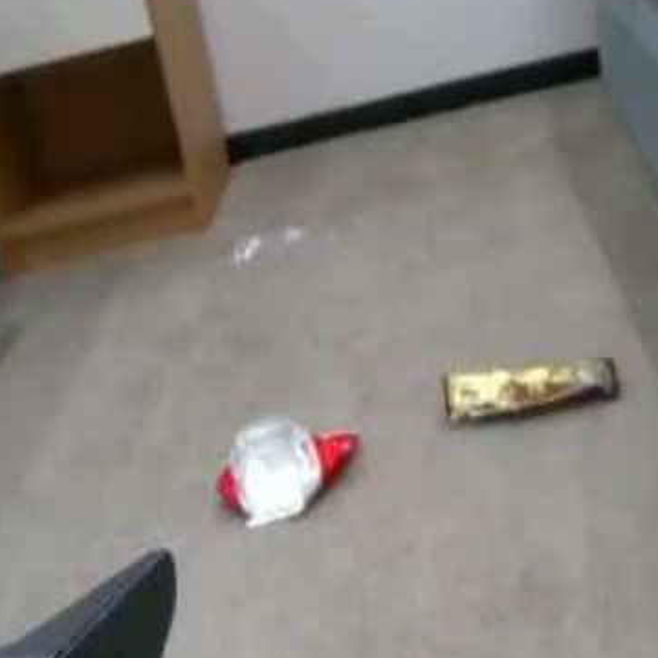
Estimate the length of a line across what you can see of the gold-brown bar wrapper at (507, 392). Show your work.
Real size ≈ 20.4 cm
Edge pixels: (444, 398), (619, 382)
Size in pixels = √((619 - 444)² + (398 - 382)²) = 176 px
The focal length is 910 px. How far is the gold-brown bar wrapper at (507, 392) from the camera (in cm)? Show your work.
Distance from the camera = focal length × real size / size in pixels = 910 × 20.4 / 176 = 105.5 cm
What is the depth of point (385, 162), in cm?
180.1
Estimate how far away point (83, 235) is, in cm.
170.7
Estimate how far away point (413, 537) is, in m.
0.916
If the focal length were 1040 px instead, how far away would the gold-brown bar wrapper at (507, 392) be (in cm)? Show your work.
Distance from the camera = focal length × real size / size in pixels = 1040 × 20.4 / 176 = 120.5 cm
